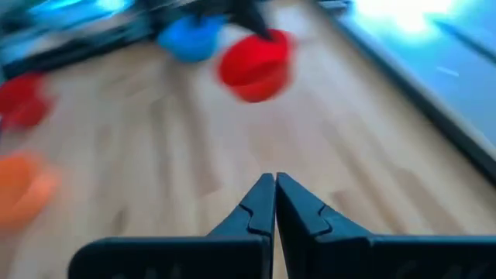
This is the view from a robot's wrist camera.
Which way, closer to the camera or farther from it, must the blue bowl located at 188,38 be carried to arrive at the orange mini bowl located at 40,178?
closer
Given that the orange mini bowl located at 40,178 won't move, must the blue bowl located at 188,38 go left or right to reach it?
left
State whether the small red plastic bowl located at 256,63 lies to the right or left of the orange mini bowl located at 40,178 as seen in the image.
right
Does the small red plastic bowl located at 256,63 come in narrower than 0.07 m? (yes/no)
no
Against the blue bowl located at 188,38, is the small red plastic bowl located at 256,63 farther from or nearer to the camera? Reply farther or closer.
closer
